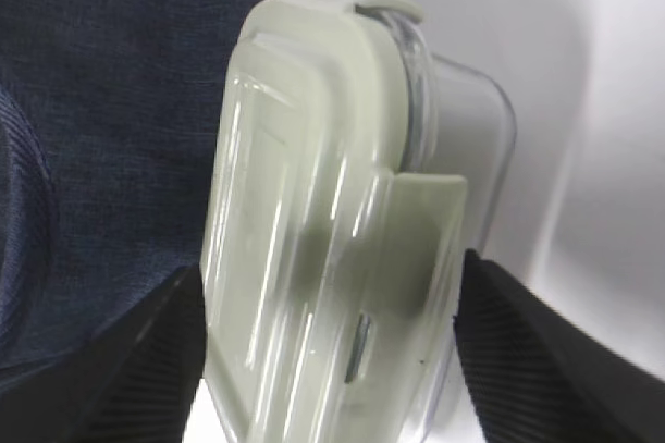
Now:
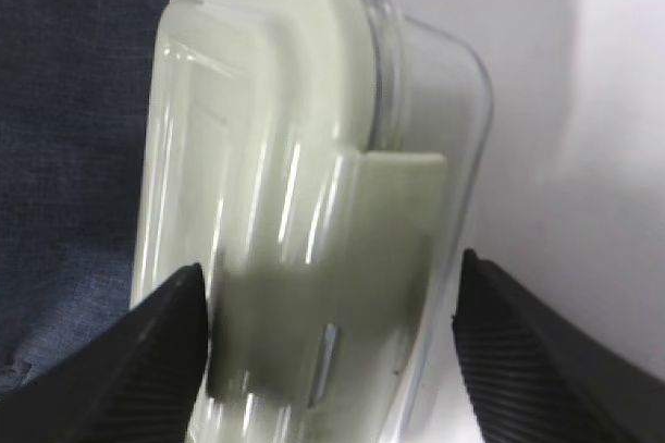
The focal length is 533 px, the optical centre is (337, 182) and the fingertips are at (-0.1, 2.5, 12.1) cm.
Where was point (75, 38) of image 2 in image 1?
[155, 65]
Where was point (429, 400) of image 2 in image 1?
[453, 396]
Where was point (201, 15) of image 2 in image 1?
[267, 53]
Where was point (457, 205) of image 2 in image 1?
[482, 219]
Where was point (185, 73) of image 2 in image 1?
[251, 100]
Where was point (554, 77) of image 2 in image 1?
[563, 111]
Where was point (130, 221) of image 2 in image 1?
[197, 224]
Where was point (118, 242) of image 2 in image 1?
[185, 242]
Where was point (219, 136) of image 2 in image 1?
[279, 155]
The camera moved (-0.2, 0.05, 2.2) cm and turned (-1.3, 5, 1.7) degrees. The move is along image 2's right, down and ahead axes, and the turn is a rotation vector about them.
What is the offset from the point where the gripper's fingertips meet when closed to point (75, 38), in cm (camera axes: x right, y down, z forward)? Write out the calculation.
In image 1: (155, 65)
Lens distortion: small, but the parallax is too slight for a reliable depth
Estimated depth ≈ 19.9 cm
Right of the camera = (x − centre x) × depth ÷ focal length = (75 − 337) × 19.9 ÷ 533 = -9.8 cm
Down from the camera = (y − centre y) × depth ÷ focal length = (38 − 182) × 19.9 ÷ 533 = -5.4 cm
Offset = (right, down, depth) − fingertips = (-9.8, -5.4, 19.9) − (-0.1, 2.5, 12.1) = (-9.7, -7.9, 7.8) cm
Is that point where the fingertips would close? no
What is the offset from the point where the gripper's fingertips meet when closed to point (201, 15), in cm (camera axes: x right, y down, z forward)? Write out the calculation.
In image 1: (267, 53)
Lens distortion: small
Without the rotation = (267, 53) rotated by (1.3, -5, -1.7) degrees = (214, 41)
Disparity in y = 41 − 15 = 26 px
Pixels from centre = 41 − 182 = -141 px
Depth = (focal length × move down − pixels from centre × move ahead) ÷ disparity = (533 × 0.05 − (-141) × 2.2) ÷ 26 = (26.65 − (-310.2)) ÷ 26 = 336.85 ÷ 26 = 13.0 cm
Right of the camera = (x − centre x) × depth ÷ focal length = (201 − 337) × 13.0 ÷ 533 = -3.3 cm
Down from the camera = (y − centre y) × depth ÷ focal length = (15 − 182) × 13.0 ÷ 533 = -4.1 cm
Offset = (right, down, depth) − fingertips = (-3.3, -4.1, 13.0) − (-0.1, 2.5, 12.1) = (-3.2, -6.6, 0.9) cm
Is that point where the fingertips would close? no
